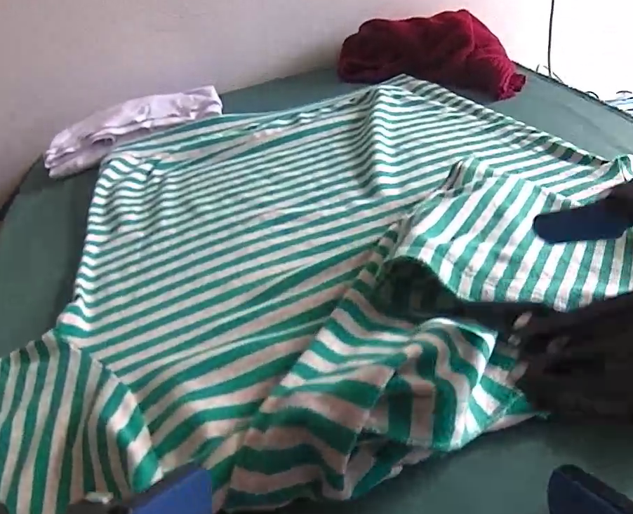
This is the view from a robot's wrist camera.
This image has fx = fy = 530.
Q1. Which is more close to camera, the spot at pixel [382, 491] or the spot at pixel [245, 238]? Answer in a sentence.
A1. In the comparison between the spot at pixel [382, 491] and the spot at pixel [245, 238], the closer to the camera is the spot at pixel [382, 491].

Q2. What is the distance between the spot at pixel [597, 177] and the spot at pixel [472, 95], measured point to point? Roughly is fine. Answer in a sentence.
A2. The distance of the spot at pixel [597, 177] from the spot at pixel [472, 95] is about 269 millimeters.

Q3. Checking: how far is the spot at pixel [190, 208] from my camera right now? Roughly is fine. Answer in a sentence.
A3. By my estimate, the spot at pixel [190, 208] is 479 millimeters from the camera.

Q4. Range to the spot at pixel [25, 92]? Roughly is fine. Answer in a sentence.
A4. Looking through the camera, the spot at pixel [25, 92] is about 732 millimeters away.

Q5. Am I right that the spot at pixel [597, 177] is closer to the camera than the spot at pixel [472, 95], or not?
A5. yes

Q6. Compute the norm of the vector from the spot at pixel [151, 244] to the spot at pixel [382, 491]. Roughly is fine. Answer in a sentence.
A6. The direct distance between the spot at pixel [151, 244] and the spot at pixel [382, 491] works out to 303 millimeters.

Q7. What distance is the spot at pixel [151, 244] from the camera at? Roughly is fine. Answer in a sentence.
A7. Measured from the camera, the spot at pixel [151, 244] is 436 millimeters away.

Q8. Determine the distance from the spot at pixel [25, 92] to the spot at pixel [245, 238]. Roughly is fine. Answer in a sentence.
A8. The spot at pixel [245, 238] lies at a distance from the spot at pixel [25, 92] of about 592 millimeters.

